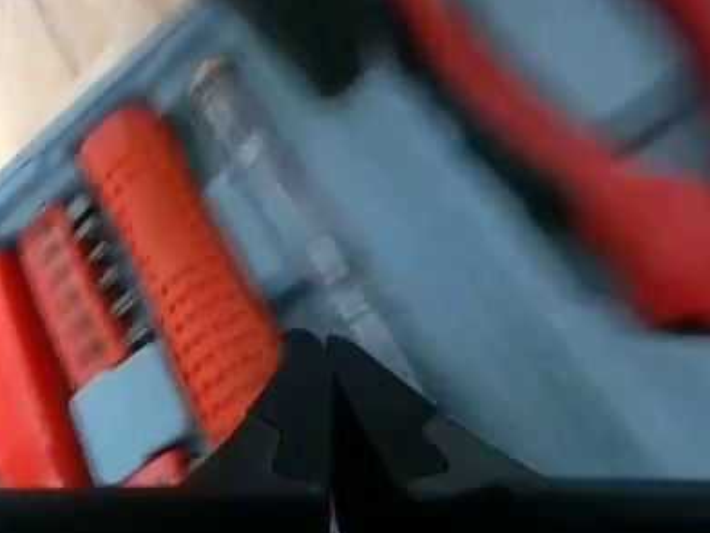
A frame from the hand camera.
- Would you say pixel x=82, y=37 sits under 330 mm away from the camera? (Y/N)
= Y
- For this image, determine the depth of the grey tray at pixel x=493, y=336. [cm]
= 11.6
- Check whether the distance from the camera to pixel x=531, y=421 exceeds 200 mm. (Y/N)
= N
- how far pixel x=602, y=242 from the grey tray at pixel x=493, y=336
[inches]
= 1.0
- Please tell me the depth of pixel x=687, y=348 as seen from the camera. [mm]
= 107
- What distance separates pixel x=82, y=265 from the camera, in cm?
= 13.2
